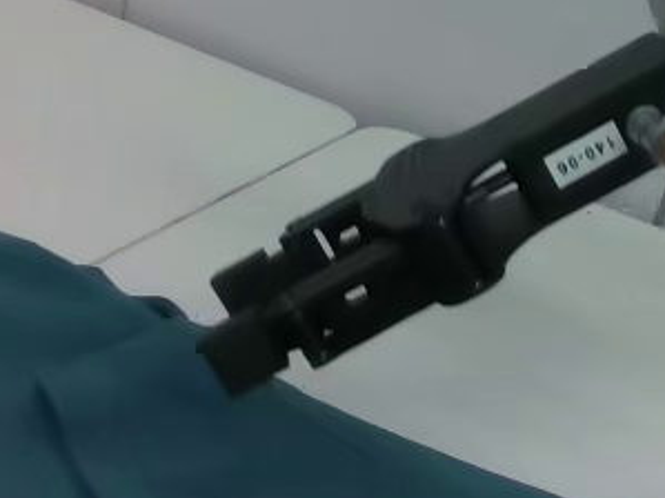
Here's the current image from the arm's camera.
Give me the range from the camera to pixel x=134, y=274.
It's about 60.8 centimetres away.

Which is nearer to us in this shot, pixel x=363, y=216 or pixel x=12, y=330?
Pixel x=363, y=216 is closer to the camera.

Pixel x=474, y=359 or pixel x=56, y=401: which one is farther away from the camera?
Pixel x=474, y=359, it's more distant.

